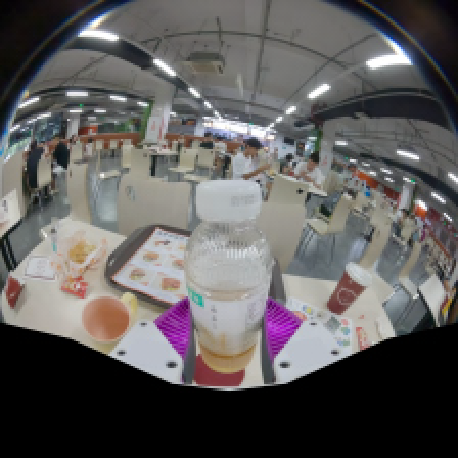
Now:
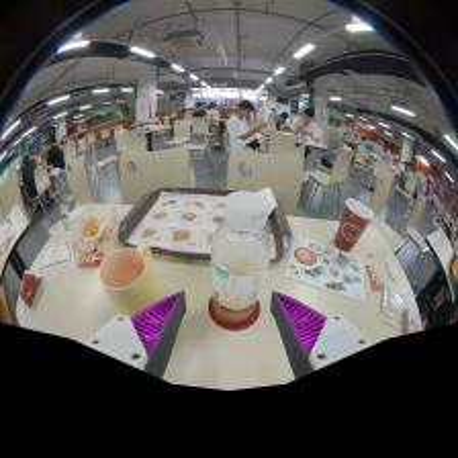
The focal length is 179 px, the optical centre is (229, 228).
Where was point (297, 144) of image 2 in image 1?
[299, 190]
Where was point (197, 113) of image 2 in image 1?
[205, 143]
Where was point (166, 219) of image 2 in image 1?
[157, 262]
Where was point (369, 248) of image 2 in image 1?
[361, 309]
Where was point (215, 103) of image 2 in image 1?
[224, 136]
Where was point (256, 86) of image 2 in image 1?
[266, 124]
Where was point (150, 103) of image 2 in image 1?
[161, 123]
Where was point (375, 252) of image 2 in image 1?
[367, 313]
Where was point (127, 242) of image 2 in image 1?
[113, 279]
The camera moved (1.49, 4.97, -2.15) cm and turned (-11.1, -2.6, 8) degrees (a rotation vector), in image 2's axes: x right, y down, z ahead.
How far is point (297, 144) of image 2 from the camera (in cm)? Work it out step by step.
Match in image 1: (299, 190)
Lens distortion: too large to triangulate
Depth by eye ~ 148.0 cm
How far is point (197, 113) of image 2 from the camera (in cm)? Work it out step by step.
Match in image 1: (205, 143)
Lens distortion: too large to triangulate
Depth by eye ~ 376.5 cm
